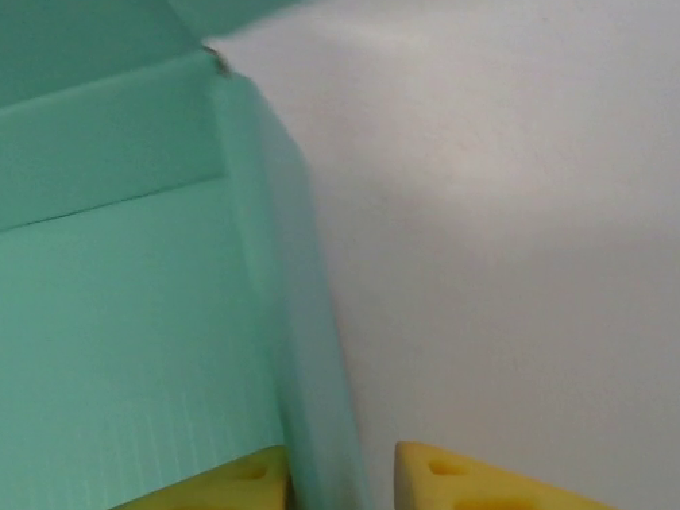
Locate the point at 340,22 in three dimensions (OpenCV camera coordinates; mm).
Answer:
(0, -54, 124)

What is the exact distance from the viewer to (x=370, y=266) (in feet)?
0.381

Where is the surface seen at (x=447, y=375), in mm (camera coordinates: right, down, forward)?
(23, 26, 111)

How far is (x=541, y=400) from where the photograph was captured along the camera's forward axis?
0.109 metres

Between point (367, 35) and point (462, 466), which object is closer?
point (462, 466)

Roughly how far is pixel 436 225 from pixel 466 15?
49mm

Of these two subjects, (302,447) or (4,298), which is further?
(4,298)

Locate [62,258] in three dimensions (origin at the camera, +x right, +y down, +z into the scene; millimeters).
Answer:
(-66, 1, 125)

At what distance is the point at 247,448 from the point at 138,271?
48 mm

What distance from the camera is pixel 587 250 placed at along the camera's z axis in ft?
0.367

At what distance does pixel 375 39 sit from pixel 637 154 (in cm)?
6.3

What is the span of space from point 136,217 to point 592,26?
4.43 inches

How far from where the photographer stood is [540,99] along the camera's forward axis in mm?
117

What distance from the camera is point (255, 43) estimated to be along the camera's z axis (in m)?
0.126

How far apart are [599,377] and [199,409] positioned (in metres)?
0.086

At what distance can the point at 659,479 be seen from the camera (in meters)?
0.104

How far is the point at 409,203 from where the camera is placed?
4.61 inches

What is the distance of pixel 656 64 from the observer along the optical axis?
0.377ft

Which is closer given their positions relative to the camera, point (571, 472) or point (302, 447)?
point (302, 447)

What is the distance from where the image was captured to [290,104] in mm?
123

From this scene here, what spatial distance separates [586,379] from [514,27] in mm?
79
